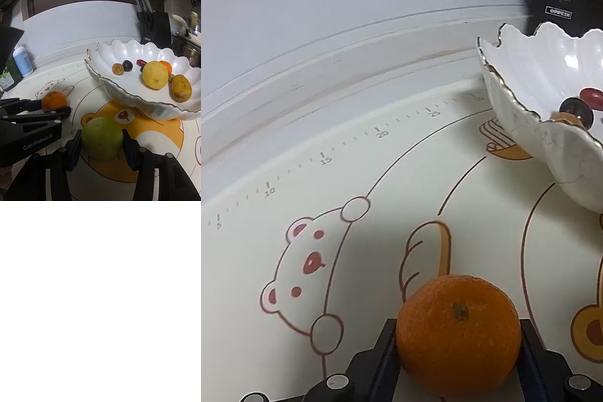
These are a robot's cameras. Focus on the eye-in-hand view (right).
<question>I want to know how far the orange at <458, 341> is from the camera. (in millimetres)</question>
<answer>83 mm</answer>
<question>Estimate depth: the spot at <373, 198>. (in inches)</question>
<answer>7.3 in</answer>
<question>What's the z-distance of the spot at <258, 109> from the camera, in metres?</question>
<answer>0.284 m</answer>
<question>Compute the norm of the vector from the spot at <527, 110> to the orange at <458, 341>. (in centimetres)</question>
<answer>10.4 cm</answer>
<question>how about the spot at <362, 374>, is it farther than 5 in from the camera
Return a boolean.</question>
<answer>False</answer>
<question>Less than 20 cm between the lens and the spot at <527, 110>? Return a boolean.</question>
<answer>True</answer>
